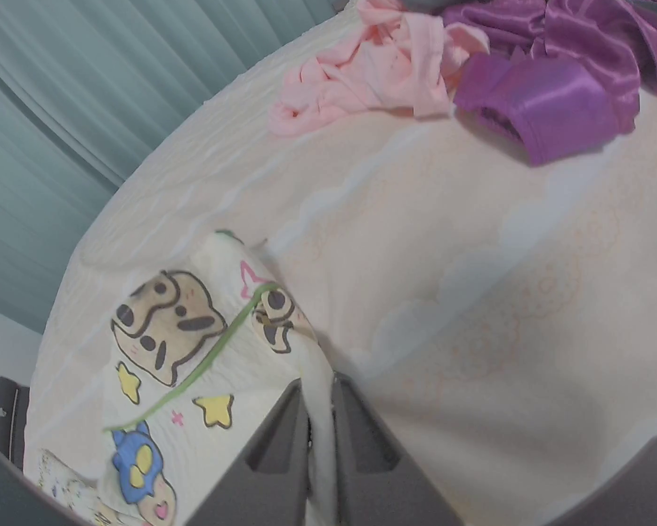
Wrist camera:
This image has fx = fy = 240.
**What's the range from the camera to the point at (452, 137)? (Unit: centimetres) Digits only.**
10.3

**What's the as-the-crow-flies distance from the point at (260, 382) to the point at (250, 249)? (Unit: centimetres) Digits only.**
7.1

**Say which is nearer to the lens: the point at (349, 346) or the point at (250, 249).**
point at (349, 346)

**Give the 3D distance separating the point at (122, 123) and the point at (424, 295). (Unit: centimetres) Digits only.**
137.0

